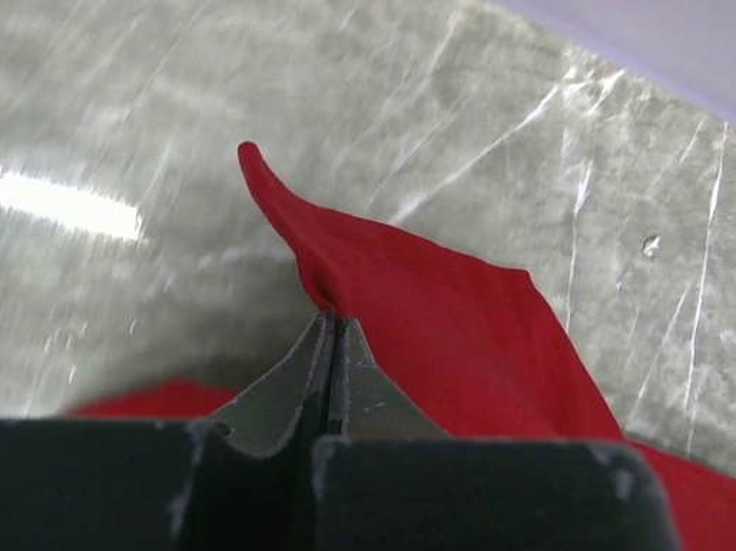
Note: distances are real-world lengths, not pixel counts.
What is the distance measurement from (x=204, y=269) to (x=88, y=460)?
22.8cm

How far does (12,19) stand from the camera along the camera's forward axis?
0.721 feet

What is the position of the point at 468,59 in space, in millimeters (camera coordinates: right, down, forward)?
(52, -111, 285)

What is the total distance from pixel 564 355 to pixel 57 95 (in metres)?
0.278

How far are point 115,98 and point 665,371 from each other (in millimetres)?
338

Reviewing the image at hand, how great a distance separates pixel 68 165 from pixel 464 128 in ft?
0.614

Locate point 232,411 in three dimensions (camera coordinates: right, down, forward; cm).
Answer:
(-2.0, 2.0, 8.4)

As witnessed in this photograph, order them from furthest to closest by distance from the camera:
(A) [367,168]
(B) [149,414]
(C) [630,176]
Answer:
(C) [630,176] → (A) [367,168] → (B) [149,414]

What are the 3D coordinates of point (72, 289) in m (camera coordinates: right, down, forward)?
(-0.126, 0.006, 0.235)

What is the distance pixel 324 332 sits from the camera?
12.7cm

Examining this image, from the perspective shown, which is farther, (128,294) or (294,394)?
(128,294)

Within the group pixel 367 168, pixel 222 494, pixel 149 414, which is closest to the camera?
pixel 222 494

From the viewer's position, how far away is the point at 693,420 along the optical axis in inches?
14.03

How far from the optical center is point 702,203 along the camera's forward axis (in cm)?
34.4

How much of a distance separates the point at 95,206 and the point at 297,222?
0.086m

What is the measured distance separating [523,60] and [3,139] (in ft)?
0.818

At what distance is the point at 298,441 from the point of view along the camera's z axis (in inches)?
2.80

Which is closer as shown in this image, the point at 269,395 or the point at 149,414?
the point at 269,395

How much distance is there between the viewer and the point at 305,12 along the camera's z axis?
0.843 feet

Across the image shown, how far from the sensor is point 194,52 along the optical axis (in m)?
0.243

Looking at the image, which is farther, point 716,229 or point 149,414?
point 716,229

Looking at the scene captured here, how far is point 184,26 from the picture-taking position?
0.241 metres

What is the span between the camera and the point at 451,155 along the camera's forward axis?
287 millimetres
